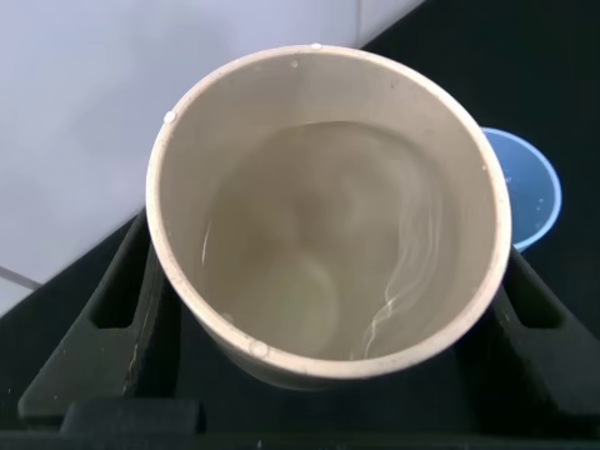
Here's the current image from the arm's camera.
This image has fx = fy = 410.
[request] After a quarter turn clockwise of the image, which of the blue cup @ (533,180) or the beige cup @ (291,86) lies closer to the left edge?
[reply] The blue cup
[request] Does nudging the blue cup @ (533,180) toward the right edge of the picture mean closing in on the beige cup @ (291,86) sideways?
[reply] No
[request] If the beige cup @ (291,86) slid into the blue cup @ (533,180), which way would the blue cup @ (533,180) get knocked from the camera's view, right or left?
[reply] Right
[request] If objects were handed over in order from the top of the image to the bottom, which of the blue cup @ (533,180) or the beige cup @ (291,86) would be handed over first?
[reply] The beige cup
